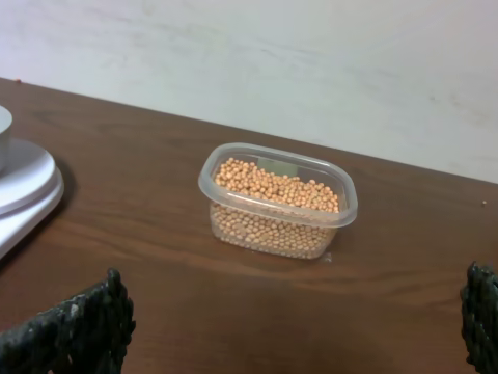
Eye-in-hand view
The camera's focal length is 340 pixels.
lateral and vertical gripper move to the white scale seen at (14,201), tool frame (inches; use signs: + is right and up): -9.2, -2.2
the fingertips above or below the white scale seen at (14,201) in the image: below
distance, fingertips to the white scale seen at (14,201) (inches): 11.7
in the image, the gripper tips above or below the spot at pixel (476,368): above
